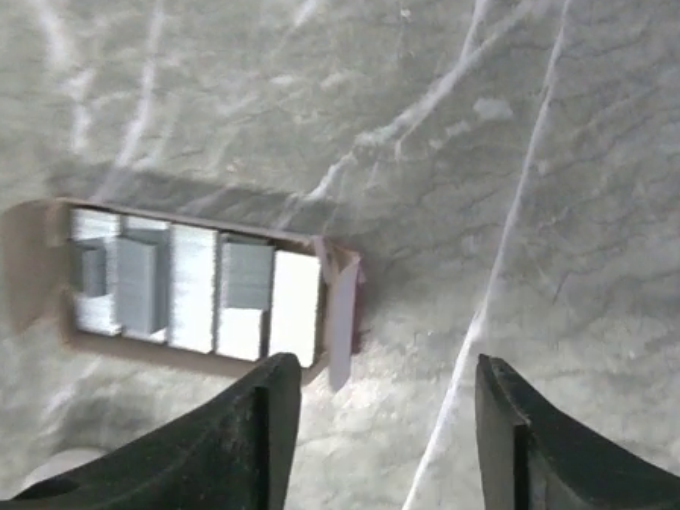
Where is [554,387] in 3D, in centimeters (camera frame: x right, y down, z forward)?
(5.9, 3.6, 17.3)

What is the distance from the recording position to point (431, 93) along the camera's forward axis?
16.1cm

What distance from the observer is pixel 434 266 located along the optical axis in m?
0.172

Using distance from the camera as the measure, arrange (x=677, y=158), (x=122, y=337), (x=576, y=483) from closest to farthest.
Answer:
1. (x=576, y=483)
2. (x=677, y=158)
3. (x=122, y=337)

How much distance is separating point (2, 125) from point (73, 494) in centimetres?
13.7

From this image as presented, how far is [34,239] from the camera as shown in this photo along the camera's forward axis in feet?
0.639

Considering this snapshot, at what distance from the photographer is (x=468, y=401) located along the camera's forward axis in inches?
7.06

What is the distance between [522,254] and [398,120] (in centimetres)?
4.6

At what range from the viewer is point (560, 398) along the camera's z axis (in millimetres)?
173

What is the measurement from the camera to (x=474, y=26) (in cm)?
15.5

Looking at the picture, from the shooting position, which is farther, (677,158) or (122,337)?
(122,337)

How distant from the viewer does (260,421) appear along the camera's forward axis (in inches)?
5.10

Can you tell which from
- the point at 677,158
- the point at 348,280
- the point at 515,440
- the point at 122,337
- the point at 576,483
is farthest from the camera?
the point at 122,337

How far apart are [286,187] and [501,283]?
61 millimetres

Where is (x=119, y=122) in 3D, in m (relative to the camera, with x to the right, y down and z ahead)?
(-0.057, -0.034, 0.180)

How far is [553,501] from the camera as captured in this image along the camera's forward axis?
0.075m

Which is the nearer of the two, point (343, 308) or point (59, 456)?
point (343, 308)

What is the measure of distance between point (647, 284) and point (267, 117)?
105 mm

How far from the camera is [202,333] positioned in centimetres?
18.7

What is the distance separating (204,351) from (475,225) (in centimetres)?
8.5

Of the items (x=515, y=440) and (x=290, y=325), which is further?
(x=290, y=325)

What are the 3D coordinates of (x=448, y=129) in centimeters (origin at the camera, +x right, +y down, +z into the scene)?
(2.7, -3.1, 16.2)
